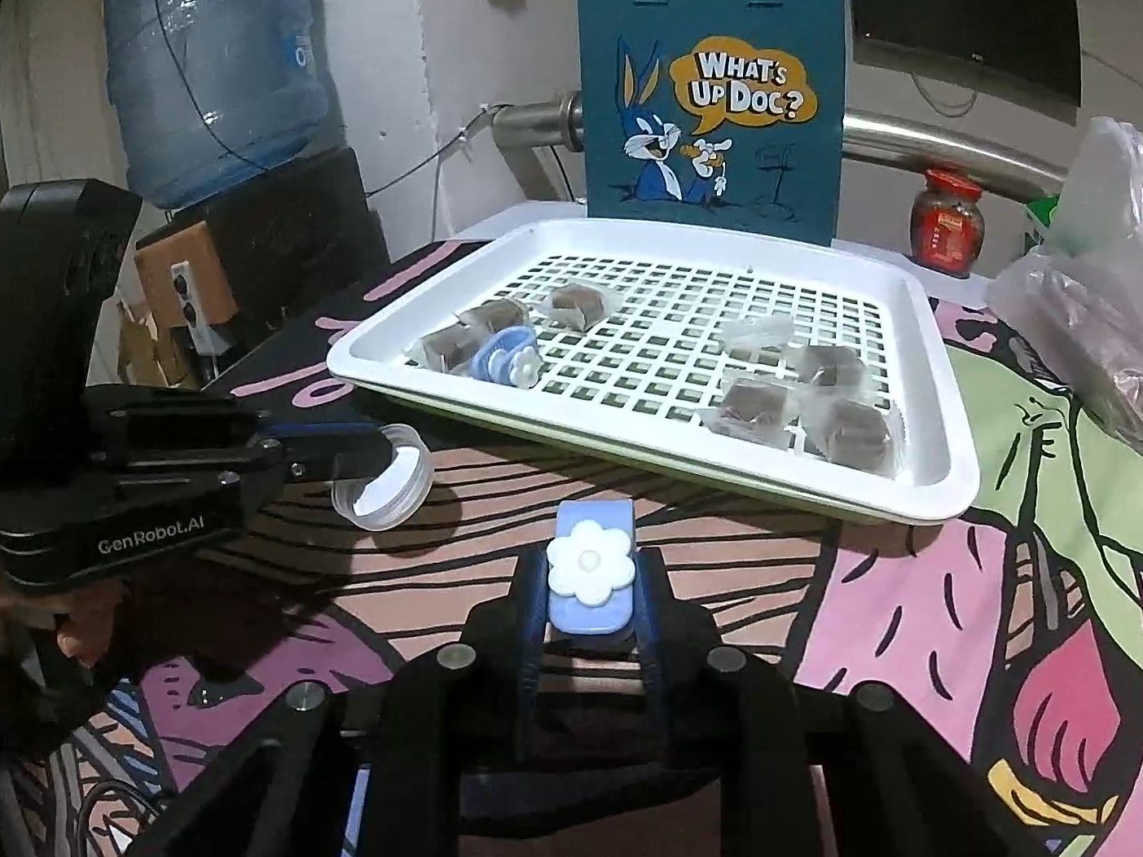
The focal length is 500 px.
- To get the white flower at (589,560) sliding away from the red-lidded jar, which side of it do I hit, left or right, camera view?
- Right.
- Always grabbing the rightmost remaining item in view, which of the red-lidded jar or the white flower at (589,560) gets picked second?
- The white flower.
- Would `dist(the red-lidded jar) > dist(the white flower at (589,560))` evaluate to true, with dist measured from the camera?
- Yes.
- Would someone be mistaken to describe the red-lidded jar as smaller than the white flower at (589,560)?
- Yes.
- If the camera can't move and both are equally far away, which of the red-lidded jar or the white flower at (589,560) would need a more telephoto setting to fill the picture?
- The white flower.
